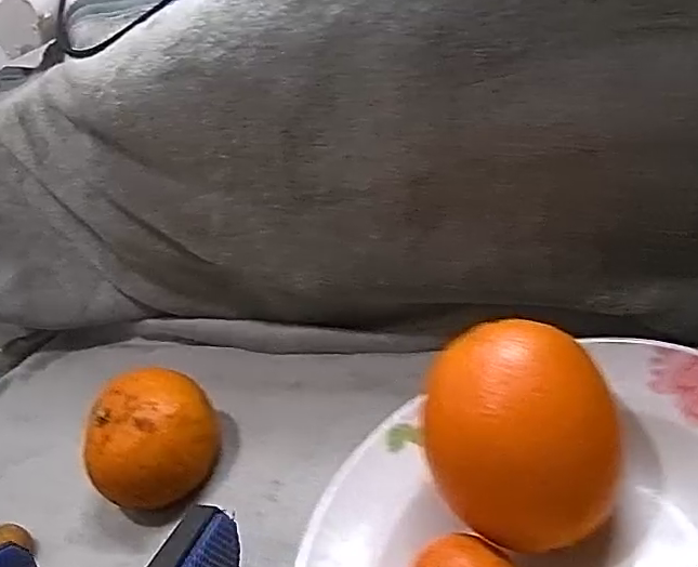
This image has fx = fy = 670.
Subtracting the depth of the big orange at (523, 433) from that of the point at (260, 23) gives 0.074 meters.
The point at (287, 365) is at a depth of 0.366 meters.
The point at (600, 50) has a depth from the camera of 0.201 meters.
When the point at (92, 25) and the point at (399, 40) are compared by distance to the camera, the closer is the point at (399, 40).
In terms of distance to the camera, between the point at (14, 439) and the point at (231, 57) the larger belongs to the point at (14, 439).
